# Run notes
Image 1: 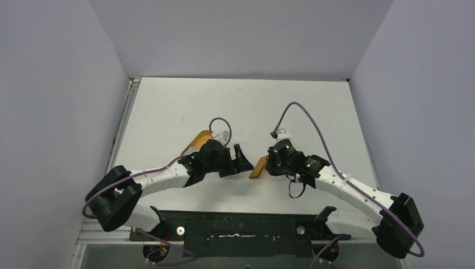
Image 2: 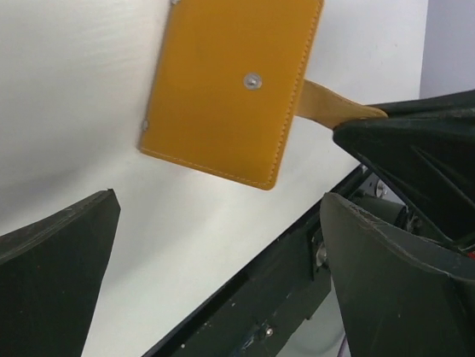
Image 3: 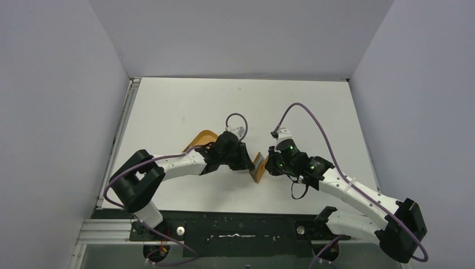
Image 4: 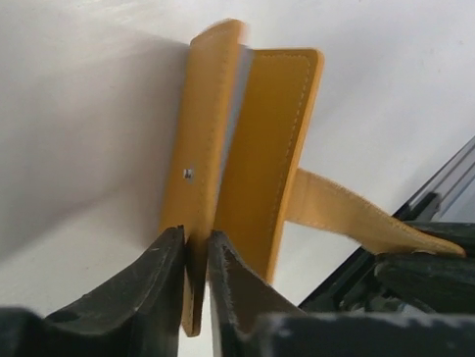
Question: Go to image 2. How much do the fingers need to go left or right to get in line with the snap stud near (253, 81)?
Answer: Right: 0.6 inches.

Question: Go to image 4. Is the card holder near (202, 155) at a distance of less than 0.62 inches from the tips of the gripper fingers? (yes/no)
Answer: No.

